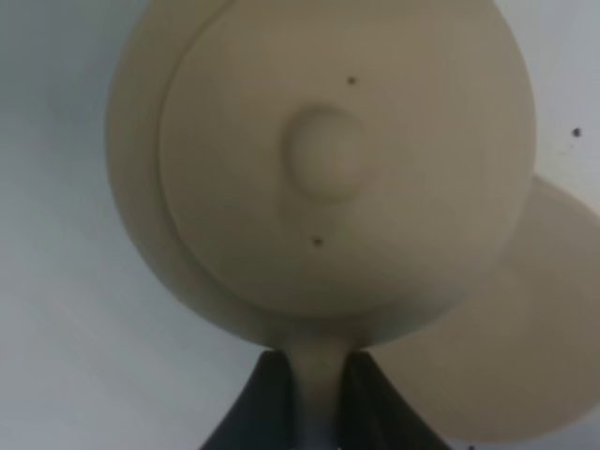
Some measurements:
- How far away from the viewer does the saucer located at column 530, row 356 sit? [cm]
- 22.8 centimeters
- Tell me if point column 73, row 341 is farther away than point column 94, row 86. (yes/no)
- yes
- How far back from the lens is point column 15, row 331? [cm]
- 27.2 centimeters
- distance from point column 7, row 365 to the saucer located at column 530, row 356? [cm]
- 24.0 centimeters
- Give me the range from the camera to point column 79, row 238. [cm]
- 25.1 centimeters
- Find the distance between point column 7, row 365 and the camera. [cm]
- 28.0 centimeters
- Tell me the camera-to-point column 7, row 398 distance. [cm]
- 28.8 centimeters
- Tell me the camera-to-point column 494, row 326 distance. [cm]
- 22.6 centimeters
